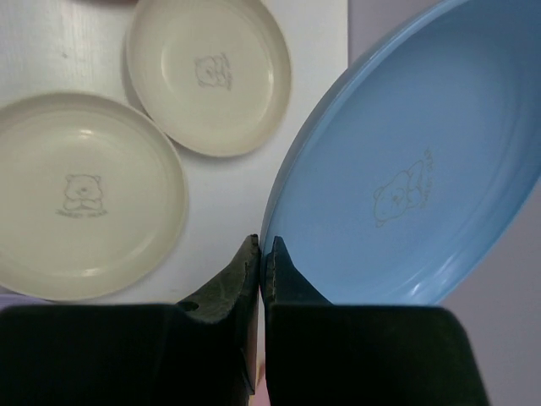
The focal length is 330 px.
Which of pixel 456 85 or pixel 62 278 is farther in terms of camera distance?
pixel 62 278

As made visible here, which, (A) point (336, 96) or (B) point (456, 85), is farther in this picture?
(B) point (456, 85)

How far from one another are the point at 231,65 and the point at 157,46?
86 mm

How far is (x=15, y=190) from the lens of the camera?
298mm

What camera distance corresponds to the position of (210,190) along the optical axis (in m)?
0.40

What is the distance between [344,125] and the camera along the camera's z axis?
5.33 inches

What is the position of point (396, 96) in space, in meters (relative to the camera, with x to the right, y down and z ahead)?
(0.050, -0.044, 0.140)

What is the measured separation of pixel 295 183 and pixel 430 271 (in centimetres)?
14.7

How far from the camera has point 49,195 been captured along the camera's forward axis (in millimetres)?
312

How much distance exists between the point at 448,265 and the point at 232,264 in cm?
18.0

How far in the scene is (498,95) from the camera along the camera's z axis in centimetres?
16.8

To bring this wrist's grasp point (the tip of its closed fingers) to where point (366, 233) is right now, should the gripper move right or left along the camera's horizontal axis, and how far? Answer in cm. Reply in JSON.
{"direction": "right", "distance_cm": 5.4}

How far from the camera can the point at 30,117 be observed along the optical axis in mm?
296

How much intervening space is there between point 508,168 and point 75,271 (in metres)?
0.38

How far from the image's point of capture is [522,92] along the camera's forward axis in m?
0.17

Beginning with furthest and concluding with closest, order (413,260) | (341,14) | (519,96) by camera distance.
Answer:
1. (341,14)
2. (413,260)
3. (519,96)

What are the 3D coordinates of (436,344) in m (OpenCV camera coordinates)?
(0.015, 0.013, 0.031)

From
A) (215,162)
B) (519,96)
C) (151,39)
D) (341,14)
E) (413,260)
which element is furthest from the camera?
(341,14)

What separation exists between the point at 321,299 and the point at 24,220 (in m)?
0.33

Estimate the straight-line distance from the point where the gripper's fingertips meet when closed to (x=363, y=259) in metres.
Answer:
0.07

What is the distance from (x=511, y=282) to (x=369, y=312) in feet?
1.40

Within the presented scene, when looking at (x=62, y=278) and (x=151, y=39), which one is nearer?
(x=62, y=278)

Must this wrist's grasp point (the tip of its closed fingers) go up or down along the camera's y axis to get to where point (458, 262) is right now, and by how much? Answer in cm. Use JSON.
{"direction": "down", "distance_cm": 2.3}

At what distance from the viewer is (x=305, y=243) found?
6.40 inches

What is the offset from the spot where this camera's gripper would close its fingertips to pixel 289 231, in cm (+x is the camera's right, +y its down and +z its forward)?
(1.1, -0.5, 0.2)

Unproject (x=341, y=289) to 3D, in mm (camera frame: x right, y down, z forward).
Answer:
(38, 52, 196)

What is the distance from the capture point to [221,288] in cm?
8.6
